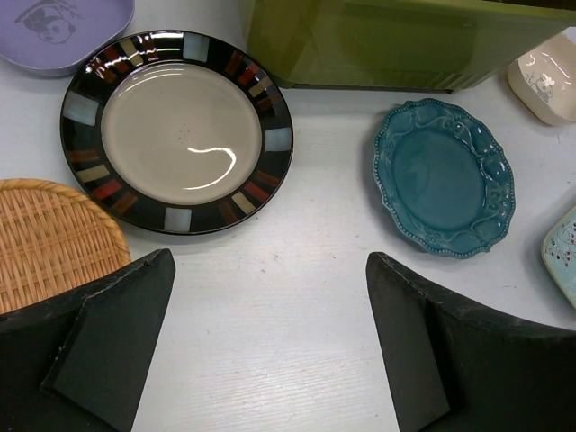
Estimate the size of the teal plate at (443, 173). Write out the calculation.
Actual span ≈ 19.8 cm
Edges: (418, 101), (471, 255)
Apparent span = √((471 − 418)² + (255 − 101)²) = 163 px
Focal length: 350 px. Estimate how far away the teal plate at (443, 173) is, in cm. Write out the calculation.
Distance = focal length × actual span / apparent span = 350 × 19.8 / 163 = 42.5 cm
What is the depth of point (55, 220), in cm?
30.7
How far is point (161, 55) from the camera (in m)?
0.370
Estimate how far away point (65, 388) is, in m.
0.077
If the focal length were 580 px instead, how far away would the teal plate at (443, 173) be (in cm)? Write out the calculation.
Distance = focal length × actual span / apparent span = 580 × 19.8 / 163 = 70.5 cm
